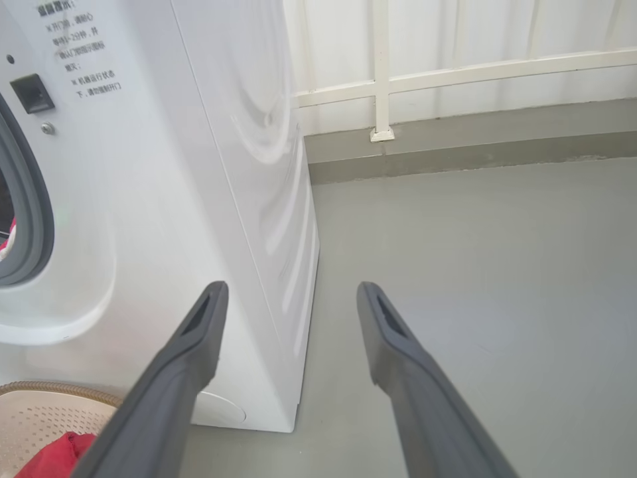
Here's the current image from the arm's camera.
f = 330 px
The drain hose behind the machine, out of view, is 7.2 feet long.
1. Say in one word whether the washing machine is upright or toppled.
Upright
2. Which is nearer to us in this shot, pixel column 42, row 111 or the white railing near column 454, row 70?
Pixel column 42, row 111
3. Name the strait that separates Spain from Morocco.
Strait of Gibraltar
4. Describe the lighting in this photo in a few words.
Bright, soft and even
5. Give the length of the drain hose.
The drain hose is 7.2 feet long.
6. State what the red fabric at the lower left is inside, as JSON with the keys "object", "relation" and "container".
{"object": "red fabric", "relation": "in", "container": "basket"}
